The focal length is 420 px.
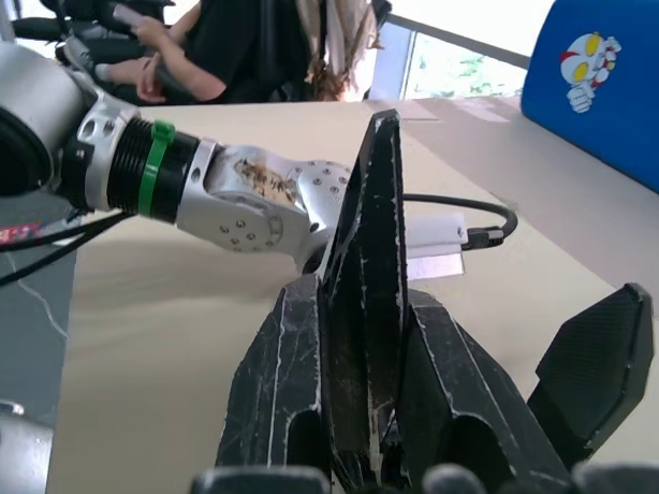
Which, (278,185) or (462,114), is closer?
(278,185)

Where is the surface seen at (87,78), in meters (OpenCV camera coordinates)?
(-0.139, -0.097, 0.238)

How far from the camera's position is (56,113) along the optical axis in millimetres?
214

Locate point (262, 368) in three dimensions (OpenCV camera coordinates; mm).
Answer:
(-10, 18, 64)

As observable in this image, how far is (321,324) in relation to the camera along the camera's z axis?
72 millimetres

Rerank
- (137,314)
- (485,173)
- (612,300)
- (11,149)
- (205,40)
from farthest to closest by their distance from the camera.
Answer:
(205,40)
(485,173)
(137,314)
(11,149)
(612,300)

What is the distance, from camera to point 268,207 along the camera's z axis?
0.803 feet

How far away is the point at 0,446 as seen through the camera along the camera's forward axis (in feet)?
1.080

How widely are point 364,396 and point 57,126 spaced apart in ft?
0.723

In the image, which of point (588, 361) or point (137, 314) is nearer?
point (588, 361)

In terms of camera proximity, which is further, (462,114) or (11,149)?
(462,114)

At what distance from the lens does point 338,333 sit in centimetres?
7.8

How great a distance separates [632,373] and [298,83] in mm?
1207

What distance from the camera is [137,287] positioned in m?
0.291

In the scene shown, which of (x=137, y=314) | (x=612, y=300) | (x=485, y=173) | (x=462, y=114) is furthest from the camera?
(x=462, y=114)

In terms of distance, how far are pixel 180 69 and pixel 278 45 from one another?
262mm

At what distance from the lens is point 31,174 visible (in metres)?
0.214

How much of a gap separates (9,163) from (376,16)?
128.6 cm

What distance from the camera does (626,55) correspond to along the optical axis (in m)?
0.520

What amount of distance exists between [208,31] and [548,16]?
0.785m

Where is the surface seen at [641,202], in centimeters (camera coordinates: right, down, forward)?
(35.5, -5.1, 47.4)

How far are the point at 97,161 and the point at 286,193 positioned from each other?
10.3 cm

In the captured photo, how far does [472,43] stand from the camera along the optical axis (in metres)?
1.100
